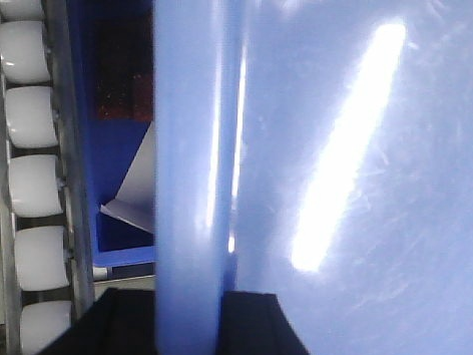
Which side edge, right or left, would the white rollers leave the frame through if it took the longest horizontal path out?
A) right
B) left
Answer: A
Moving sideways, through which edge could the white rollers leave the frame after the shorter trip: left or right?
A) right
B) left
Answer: B
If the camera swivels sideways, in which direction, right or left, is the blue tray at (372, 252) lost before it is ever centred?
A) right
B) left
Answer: B
